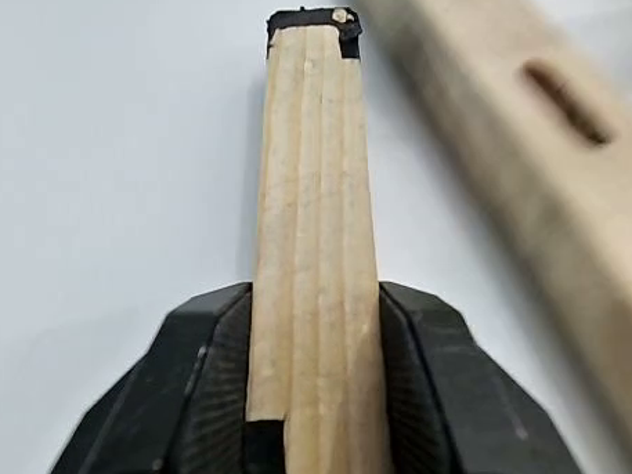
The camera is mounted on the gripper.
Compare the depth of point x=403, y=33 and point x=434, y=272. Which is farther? point x=403, y=33
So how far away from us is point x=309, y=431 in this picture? 7.1 centimeters
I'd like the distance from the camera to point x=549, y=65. 11.3 centimeters
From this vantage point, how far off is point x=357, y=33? 12.2 centimeters
